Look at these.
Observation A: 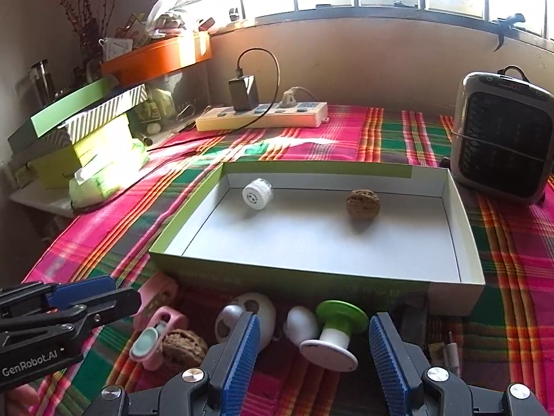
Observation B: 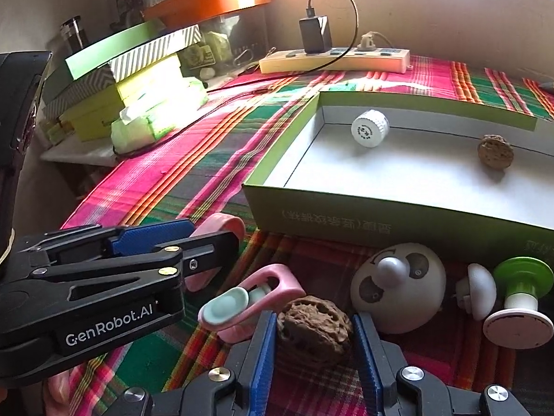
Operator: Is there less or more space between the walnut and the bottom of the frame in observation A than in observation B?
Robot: More.
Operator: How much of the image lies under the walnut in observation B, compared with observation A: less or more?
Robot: Less.
